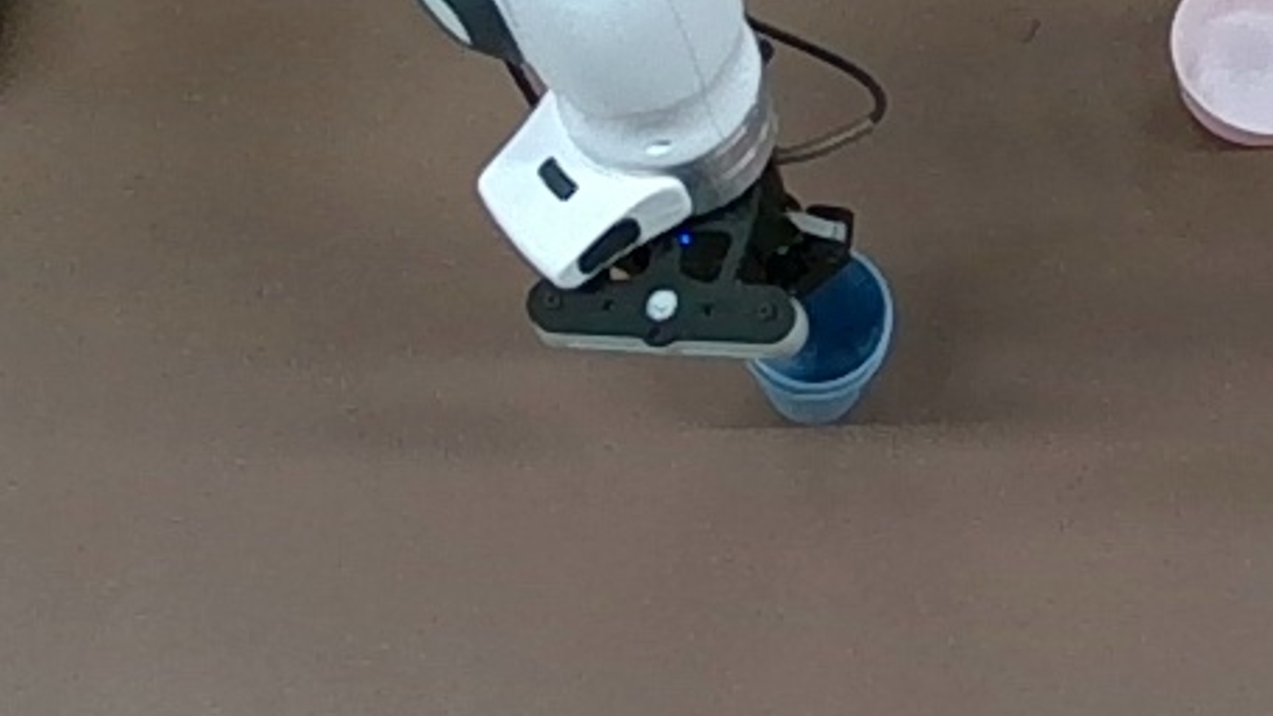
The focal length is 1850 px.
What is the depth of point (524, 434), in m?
1.11
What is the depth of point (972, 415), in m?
1.11
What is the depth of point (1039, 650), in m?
1.06
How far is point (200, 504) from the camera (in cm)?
110.2
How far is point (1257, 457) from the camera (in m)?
1.09
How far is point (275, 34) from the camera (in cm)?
120.8
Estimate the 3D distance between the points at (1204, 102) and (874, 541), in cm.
35.1
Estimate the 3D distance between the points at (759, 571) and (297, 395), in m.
0.30
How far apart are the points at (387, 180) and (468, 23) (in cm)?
47.3
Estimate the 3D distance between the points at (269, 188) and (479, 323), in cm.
16.3
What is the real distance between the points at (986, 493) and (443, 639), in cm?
32.8
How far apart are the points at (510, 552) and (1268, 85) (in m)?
0.56
